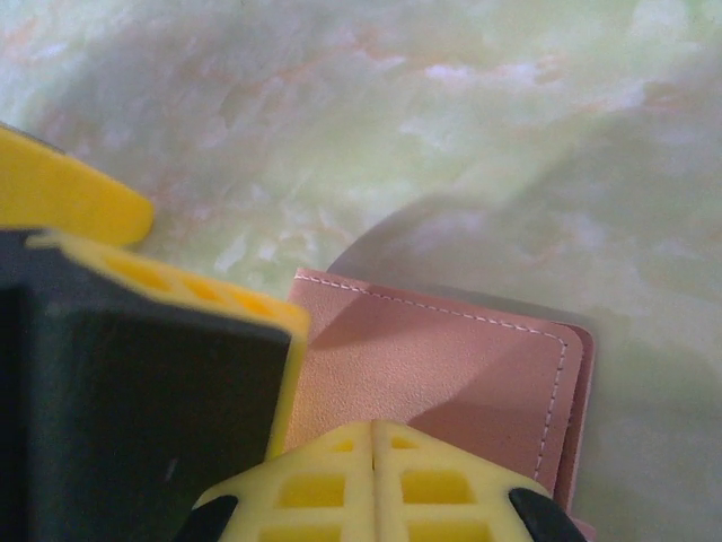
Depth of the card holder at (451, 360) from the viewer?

10.5 cm or so.

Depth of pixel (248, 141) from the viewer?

16.4 cm or so.

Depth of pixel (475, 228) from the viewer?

12.1 cm or so.

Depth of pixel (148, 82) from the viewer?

19.9 cm or so.

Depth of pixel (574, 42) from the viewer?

12.8 cm or so.

